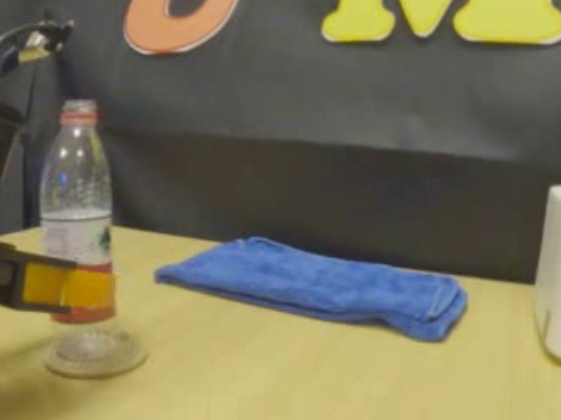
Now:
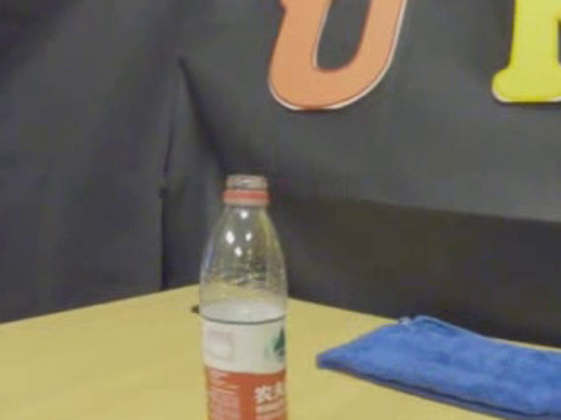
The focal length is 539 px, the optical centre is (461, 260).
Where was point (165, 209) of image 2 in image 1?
[26, 155]
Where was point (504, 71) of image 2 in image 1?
[333, 15]
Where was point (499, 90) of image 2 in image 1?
[327, 31]
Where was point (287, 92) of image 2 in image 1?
[140, 38]
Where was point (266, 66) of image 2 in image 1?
[123, 15]
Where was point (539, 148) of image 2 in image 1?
[361, 82]
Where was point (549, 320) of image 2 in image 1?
[366, 240]
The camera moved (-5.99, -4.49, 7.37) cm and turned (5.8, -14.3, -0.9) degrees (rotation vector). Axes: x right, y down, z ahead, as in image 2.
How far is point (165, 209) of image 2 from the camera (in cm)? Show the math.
Match in image 1: (26, 155)
Lens distortion: too large to triangulate
Depth: about 100.8 cm
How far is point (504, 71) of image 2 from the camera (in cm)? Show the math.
Match in image 1: (333, 15)
Lens distortion: too large to triangulate
Depth: about 69.0 cm
